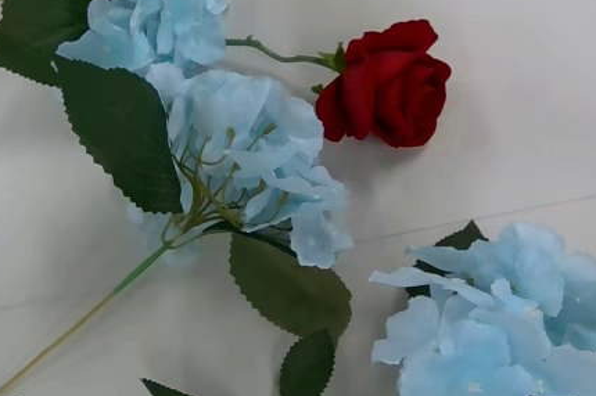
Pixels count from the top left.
(1) Can you confirm whether the rose is narrower than 2.1 in?
1. No 2. Yes
Solution: 1
(2) In terms of the image's left and right, which way does the rose go to reach the blue heads?
1. left 2. right
Solution: 1
(3) Up or down in the image: which way must the blue heads move to reach the rose?
1. up 2. down
Solution: 1
